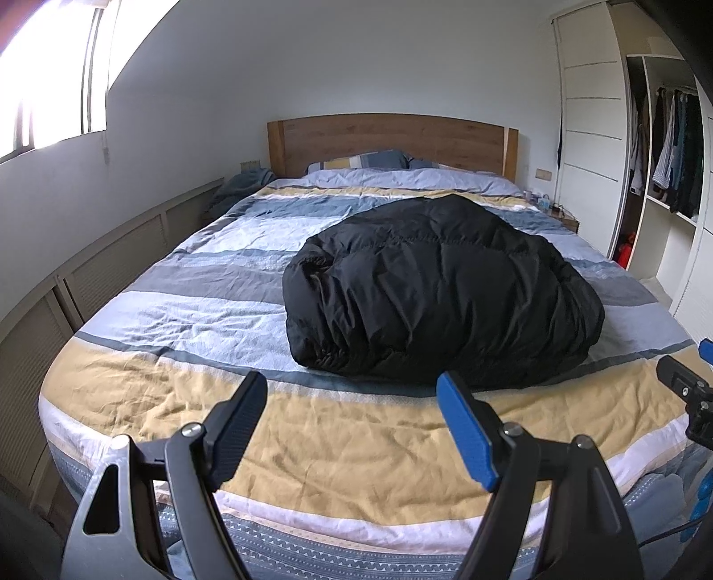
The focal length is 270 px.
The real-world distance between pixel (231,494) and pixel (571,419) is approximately 45 cm.
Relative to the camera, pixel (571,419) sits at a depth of 27 cm.
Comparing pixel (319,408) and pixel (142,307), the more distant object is pixel (142,307).
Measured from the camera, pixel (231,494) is 22 cm away.
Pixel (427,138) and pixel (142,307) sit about 189 cm from each other.
